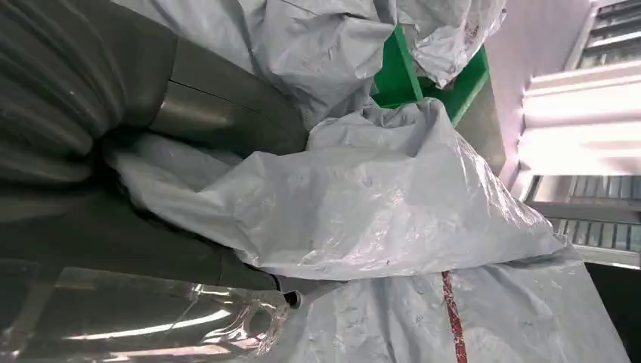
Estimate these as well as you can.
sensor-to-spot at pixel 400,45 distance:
424 millimetres.
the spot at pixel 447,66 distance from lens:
462 millimetres.
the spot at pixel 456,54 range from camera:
454 millimetres.
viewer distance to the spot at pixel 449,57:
454 millimetres.
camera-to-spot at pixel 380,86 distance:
484 millimetres.
